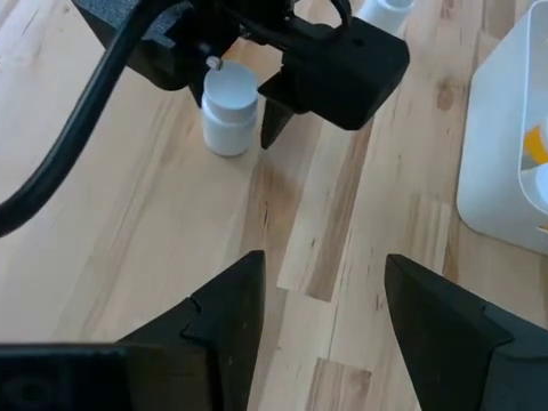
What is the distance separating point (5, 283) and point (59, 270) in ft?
0.109

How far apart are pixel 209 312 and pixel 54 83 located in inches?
11.84

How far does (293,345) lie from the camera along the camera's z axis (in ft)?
0.883

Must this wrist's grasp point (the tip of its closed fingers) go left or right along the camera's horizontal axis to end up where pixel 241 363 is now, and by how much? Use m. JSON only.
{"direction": "left", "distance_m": 0.024}

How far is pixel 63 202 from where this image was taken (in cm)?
27.5

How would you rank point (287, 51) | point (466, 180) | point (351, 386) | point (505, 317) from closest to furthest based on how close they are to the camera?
point (505, 317) → point (287, 51) → point (351, 386) → point (466, 180)

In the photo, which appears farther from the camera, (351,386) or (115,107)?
(115,107)

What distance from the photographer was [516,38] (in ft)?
0.968

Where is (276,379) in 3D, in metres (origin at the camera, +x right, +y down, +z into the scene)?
(0.002, 0.123, 0.261)

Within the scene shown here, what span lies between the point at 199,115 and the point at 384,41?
0.172 metres

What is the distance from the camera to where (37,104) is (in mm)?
293

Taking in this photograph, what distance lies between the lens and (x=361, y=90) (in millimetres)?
170

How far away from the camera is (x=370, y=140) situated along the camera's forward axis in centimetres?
32.8

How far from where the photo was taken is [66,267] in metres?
0.263

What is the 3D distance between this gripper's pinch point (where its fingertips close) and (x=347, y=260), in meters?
0.191

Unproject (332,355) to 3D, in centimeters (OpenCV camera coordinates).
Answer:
(4.4, 11.1, 27.1)

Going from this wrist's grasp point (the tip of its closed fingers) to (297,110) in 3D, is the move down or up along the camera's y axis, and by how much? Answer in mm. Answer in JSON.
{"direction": "up", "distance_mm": 71}

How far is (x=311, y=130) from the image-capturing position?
1.054ft

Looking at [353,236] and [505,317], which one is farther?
[353,236]

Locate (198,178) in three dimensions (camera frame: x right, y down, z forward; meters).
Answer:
(-0.059, -0.021, 0.294)

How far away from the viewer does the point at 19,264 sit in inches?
10.21

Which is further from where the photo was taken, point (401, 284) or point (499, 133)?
point (499, 133)

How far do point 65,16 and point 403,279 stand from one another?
1.160ft

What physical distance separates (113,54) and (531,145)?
304 mm

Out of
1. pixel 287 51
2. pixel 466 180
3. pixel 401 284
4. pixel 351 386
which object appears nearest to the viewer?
pixel 401 284

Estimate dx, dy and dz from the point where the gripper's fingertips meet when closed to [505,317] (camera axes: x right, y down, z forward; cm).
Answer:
(2.5, 0.0, -4.5)

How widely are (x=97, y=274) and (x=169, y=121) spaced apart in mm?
129
